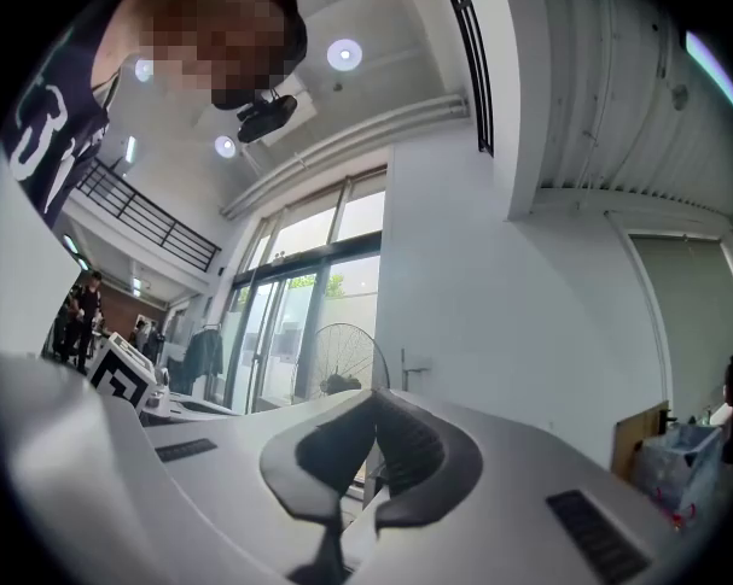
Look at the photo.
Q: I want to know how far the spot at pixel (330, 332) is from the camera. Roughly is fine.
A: around 195 cm
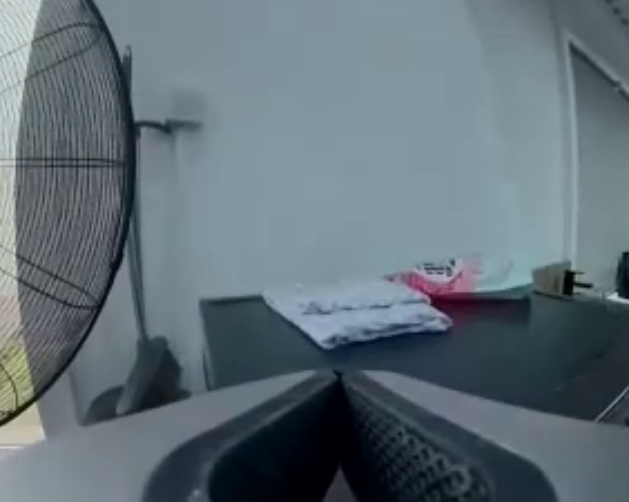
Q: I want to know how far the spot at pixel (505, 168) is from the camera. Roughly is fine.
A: around 137 cm
